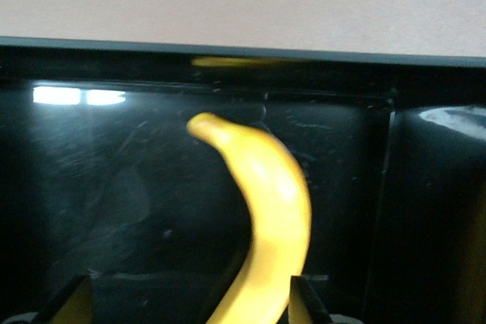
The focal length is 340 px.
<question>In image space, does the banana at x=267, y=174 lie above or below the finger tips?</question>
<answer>above</answer>
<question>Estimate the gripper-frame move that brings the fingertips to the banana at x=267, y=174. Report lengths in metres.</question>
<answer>0.04 to the right, 0.05 up, 0.04 forward</answer>
